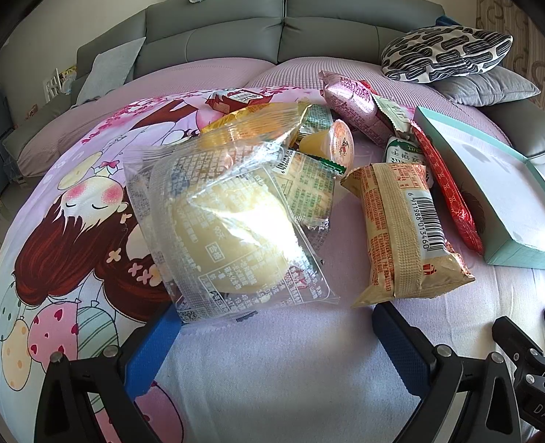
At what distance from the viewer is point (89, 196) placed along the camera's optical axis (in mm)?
165

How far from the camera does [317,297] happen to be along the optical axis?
0.312 feet

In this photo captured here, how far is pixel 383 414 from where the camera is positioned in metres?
0.064

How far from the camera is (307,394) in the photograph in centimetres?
7.6

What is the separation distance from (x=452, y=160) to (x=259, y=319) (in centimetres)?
21.2

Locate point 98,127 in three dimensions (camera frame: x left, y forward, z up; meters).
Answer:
(0.305, 0.282, 0.173)

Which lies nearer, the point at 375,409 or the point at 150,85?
the point at 375,409

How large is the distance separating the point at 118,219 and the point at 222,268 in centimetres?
13.1

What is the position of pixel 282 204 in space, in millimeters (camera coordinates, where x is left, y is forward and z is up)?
(-4, 89, 7)

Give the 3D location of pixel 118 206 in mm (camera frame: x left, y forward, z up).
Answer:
(132, 160, 16)

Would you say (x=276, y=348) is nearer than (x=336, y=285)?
Yes

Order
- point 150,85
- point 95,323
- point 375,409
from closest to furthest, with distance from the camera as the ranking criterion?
1. point 375,409
2. point 95,323
3. point 150,85

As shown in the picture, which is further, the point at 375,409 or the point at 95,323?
the point at 95,323

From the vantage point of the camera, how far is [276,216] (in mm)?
85

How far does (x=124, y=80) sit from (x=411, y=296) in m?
1.336

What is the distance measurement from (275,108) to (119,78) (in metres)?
1.197

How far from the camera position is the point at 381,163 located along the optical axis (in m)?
0.123

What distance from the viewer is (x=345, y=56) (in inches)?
27.38

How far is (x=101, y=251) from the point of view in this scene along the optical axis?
12.9 centimetres

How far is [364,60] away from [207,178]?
0.964m

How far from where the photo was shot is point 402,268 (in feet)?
0.279

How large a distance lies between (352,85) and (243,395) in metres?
0.242

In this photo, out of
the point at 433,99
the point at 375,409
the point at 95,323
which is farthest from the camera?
the point at 433,99
